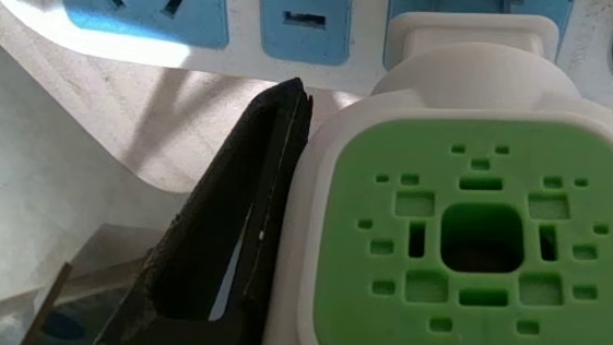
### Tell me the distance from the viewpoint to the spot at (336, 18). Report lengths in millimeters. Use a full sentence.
Looking through the camera, the spot at (336, 18) is about 150 mm away.

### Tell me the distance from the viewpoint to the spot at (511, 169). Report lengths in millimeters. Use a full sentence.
Looking through the camera, the spot at (511, 169) is about 83 mm away.

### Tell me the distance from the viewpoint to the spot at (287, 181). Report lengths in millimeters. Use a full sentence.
Looking through the camera, the spot at (287, 181) is about 102 mm away.

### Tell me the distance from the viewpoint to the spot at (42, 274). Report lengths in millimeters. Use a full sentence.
Looking through the camera, the spot at (42, 274) is about 1922 mm away.

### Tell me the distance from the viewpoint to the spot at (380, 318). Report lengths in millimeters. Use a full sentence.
Looking through the camera, the spot at (380, 318) is about 74 mm away.

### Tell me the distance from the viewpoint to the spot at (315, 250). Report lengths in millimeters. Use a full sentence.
Looking through the camera, the spot at (315, 250) is about 81 mm away.

